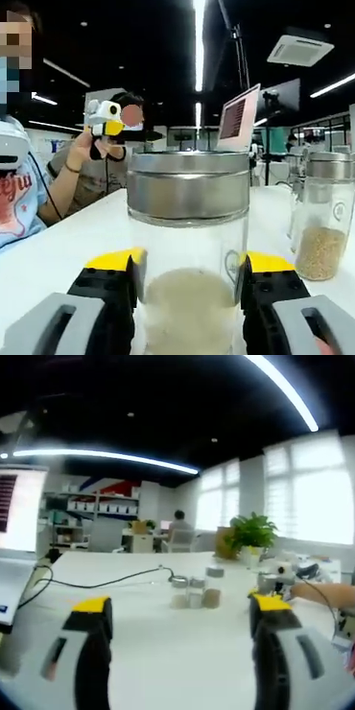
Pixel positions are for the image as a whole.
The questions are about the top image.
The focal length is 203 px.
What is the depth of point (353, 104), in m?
3.783
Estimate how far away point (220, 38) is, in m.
2.739
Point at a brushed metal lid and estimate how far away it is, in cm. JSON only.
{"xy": [187, 183], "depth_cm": 7.0}
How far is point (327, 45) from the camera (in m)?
2.165
